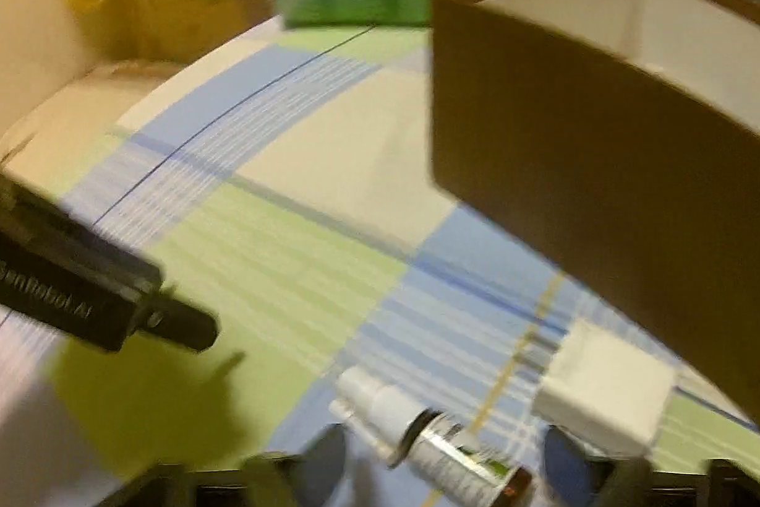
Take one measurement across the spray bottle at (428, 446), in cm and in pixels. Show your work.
Real size ≈ 2.4 cm
Edge pixels: (415, 469), (447, 414)
Size in pixels = √((447 − 415)² + (469 − 414)²) = 64 px
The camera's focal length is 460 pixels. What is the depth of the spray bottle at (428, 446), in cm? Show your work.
Depth = focal length × real size / size in pixels = 460 × 2.4 / 64 = 17.2 cm
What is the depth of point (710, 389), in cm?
19.7
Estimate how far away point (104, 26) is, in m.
0.91
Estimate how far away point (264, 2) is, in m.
0.86
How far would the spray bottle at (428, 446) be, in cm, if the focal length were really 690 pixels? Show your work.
Depth = focal length × real size / size in pixels = 690 × 2.4 / 64 = 25.9 cm
